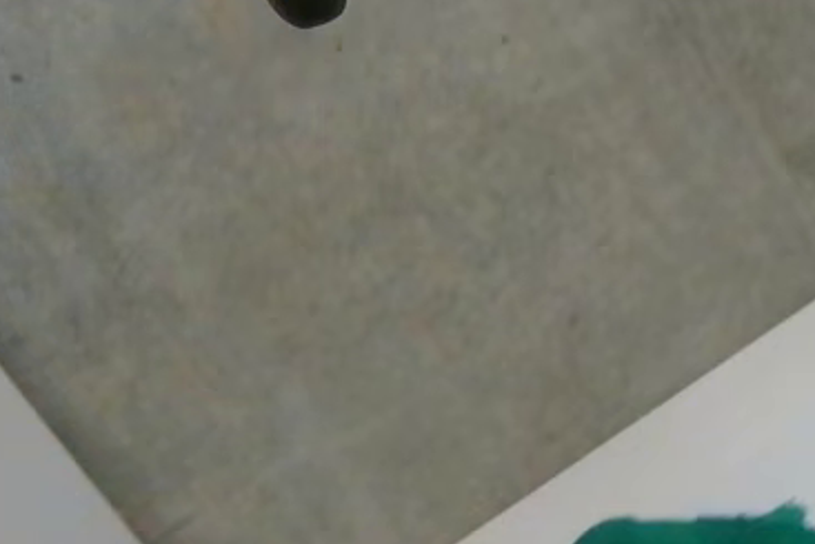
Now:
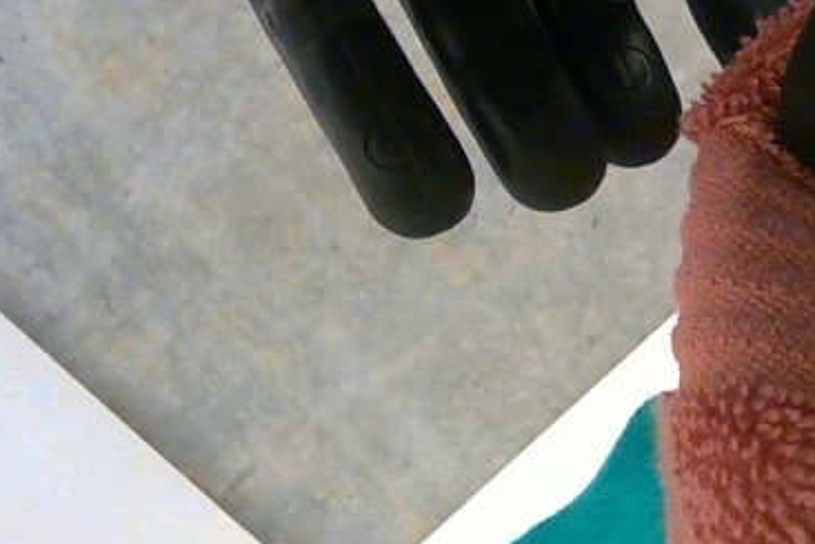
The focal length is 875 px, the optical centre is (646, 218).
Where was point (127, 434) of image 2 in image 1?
[70, 467]
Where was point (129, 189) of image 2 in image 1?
[122, 224]
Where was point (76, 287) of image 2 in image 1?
[49, 311]
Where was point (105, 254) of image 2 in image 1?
[85, 282]
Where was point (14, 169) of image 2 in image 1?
[11, 187]
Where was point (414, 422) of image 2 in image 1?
[360, 494]
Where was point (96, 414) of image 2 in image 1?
[43, 443]
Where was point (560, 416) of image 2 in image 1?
[507, 508]
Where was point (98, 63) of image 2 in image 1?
[116, 97]
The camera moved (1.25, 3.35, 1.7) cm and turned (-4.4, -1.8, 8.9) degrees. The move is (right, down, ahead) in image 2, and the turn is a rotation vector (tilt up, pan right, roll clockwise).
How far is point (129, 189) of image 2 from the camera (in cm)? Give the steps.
Same point in image 1: (122, 224)
Lens distortion: small
Without the rotation = (122, 224) rotated by (4.4, 1.8, -8.9) degrees = (161, 235)
Disparity in y = 235 - 189 = 46 px
Pixels from centre = 235 - 218 = 17 px
Depth = (focal length * move down - pixels from centre * move ahead) / disparity = (875 * 3.35 - 17 * 1.7) / 46 = (2931.25 - 28.9) / 46 = 2902.35 / 46 = 63.1 cm
